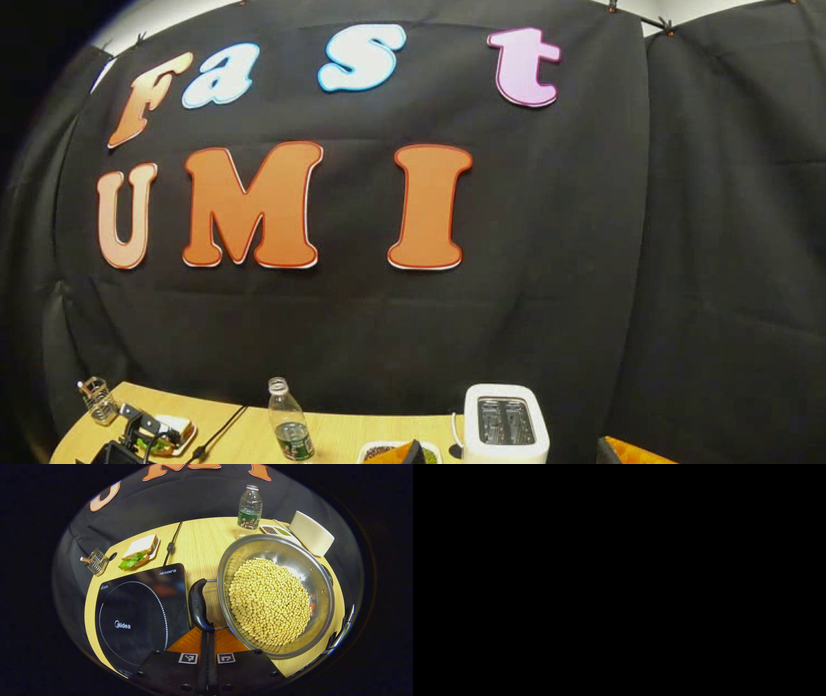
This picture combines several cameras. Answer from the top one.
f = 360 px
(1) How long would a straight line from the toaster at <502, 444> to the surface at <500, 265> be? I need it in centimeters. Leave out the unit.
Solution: 41.5
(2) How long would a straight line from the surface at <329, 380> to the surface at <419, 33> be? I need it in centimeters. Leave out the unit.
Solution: 87.9
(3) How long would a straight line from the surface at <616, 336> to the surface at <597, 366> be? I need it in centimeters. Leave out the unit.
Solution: 9.5
